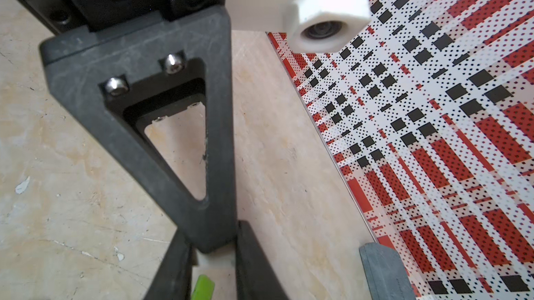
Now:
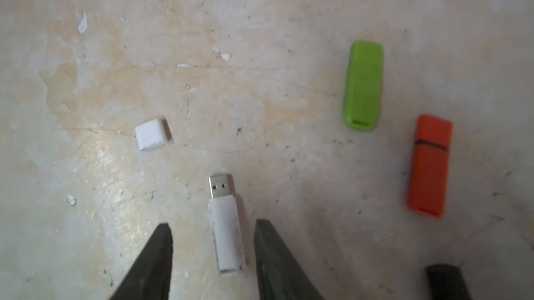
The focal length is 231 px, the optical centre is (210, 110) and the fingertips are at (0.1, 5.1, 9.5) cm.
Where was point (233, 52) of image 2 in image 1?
[127, 255]
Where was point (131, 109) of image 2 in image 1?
[23, 283]
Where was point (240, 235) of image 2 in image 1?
out of view
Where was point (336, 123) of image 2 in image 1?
out of view
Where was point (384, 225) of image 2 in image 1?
out of view
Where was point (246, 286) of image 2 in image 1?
out of view
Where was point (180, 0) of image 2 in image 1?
[107, 198]
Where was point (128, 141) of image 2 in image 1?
out of view
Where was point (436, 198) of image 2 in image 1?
out of view
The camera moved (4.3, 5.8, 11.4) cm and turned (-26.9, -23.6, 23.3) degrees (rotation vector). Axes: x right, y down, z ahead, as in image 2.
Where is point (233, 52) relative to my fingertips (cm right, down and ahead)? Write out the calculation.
Same point in image 1: (127, 255)
Lens distortion: small, but non-square pixels can throw off triangulation
Depth by eye: about 17.3 cm
Right of the camera: about 1.7 cm
Down from the camera: about -4.1 cm
From the fingertips = (right, down, depth) - fingertips = (1.7, -4.1, 17.3) - (0.1, 5.1, 9.5) = (1.6, -9.2, 7.8) cm
Would closing now pinch that exact spot? no
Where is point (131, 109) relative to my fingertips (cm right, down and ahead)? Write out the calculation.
Same point in image 1: (23, 283)
Lens distortion: small, but non-square pixels can throw off triangulation
Depth by eye: about 16.8 cm
Right of the camera = (x - centre x) * depth / focal length = (131 - 210) * 16.8 / 231 = -5.7 cm
Down from the camera = (y - centre y) * depth / focal length = (109 - 110) * 16.8 / 231 = -0.1 cm
From the fingertips = (right, down, depth) - fingertips = (-5.7, -0.1, 16.8) - (0.1, 5.1, 9.5) = (-5.8, -5.2, 7.3) cm
Would closing now pinch that exact spot? no
